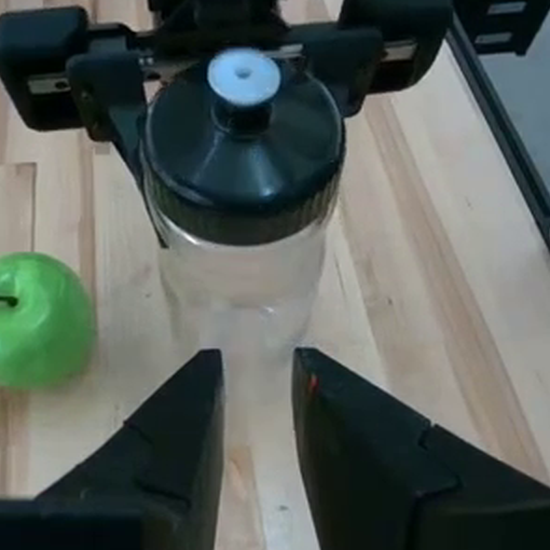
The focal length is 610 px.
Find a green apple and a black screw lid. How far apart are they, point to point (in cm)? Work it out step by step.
Green apple: at (23, 306), depth ≈ 33.0 cm
Black screw lid: at (243, 148), depth ≈ 18.8 cm
Offset in the image plane ≈ 12.6 cm
Depth offset = 33.0 − 18.8 = 14.2 cm
Straight-line distance = √(offset in the image plane² + depth offset²) = √(12.6² + 14.2²) = 19.0 cm
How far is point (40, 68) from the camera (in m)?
0.249
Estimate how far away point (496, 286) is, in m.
0.408
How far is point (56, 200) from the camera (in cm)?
45.1
